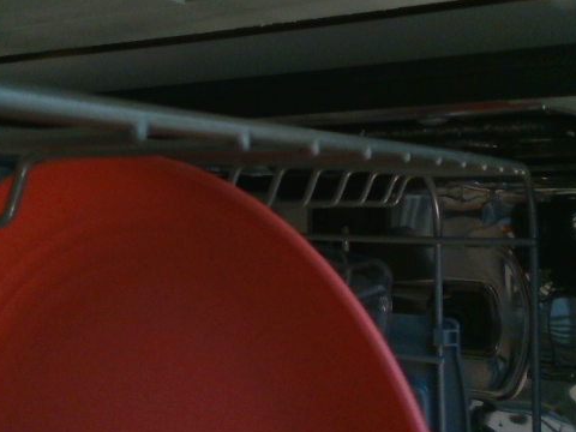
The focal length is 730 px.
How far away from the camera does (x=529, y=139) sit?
15.47 inches

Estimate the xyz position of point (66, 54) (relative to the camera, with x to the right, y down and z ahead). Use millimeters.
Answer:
(-146, -106, 470)

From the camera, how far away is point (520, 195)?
0.413 meters

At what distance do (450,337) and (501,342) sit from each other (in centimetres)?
2.8

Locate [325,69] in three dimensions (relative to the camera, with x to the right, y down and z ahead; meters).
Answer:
(0.022, -0.085, 0.417)

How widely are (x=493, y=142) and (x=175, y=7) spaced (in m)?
0.187

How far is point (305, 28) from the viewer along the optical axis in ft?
1.421

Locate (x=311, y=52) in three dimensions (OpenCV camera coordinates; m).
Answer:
(0.014, -0.098, 0.431)

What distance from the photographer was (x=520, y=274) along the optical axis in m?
0.419

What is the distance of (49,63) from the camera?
0.490 metres

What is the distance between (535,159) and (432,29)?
0.089 meters

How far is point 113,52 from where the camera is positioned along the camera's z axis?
48.0 cm

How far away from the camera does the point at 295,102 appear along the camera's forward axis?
426 millimetres

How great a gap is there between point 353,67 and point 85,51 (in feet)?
0.593

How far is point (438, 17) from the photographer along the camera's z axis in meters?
0.397

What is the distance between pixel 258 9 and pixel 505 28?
129mm

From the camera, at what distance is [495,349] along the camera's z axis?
43.5 cm

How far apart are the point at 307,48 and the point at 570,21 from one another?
0.472ft
